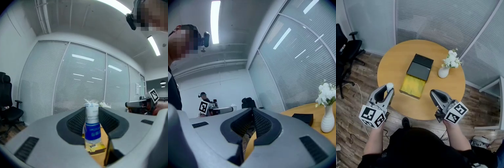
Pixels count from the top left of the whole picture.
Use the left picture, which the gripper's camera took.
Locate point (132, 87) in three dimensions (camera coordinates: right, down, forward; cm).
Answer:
(180.5, 14.8, 135.1)

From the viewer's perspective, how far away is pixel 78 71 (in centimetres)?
108.8

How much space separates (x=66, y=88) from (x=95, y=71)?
758 millimetres

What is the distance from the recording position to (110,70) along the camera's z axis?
122.8 centimetres

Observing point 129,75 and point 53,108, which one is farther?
point 129,75

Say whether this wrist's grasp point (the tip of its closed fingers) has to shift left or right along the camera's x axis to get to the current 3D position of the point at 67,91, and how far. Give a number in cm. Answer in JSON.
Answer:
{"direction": "left", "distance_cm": 37.0}

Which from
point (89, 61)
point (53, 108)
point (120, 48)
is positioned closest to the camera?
point (53, 108)

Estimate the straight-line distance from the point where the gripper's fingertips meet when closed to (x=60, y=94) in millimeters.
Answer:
1012

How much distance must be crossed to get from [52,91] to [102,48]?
1765 mm

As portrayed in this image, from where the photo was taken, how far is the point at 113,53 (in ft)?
4.43

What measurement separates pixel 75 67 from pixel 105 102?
1079 mm

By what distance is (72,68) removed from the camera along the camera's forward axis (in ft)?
3.51

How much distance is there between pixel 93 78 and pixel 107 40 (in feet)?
5.58

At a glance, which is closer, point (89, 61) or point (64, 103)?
point (64, 103)

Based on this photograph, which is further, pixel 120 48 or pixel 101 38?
pixel 120 48

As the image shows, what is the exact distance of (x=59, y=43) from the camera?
1.09m

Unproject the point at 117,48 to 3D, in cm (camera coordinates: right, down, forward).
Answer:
(127.4, -141.5, 144.0)

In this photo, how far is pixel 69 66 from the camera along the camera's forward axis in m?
1.07

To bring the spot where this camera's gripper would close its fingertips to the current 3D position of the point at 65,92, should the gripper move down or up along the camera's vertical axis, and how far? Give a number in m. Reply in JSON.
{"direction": "down", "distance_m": 0.124}

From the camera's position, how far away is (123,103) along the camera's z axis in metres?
1.20

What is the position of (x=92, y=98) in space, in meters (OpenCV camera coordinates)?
(0.174, 0.333, 1.060)

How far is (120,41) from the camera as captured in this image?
1545mm

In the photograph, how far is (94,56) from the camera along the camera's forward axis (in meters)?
1.21

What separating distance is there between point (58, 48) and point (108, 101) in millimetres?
1853

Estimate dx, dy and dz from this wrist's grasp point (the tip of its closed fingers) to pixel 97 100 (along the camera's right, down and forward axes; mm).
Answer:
(277, 315, 967)

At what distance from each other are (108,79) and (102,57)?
669 mm

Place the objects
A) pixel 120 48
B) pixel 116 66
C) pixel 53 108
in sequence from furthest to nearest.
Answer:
pixel 120 48 > pixel 116 66 > pixel 53 108
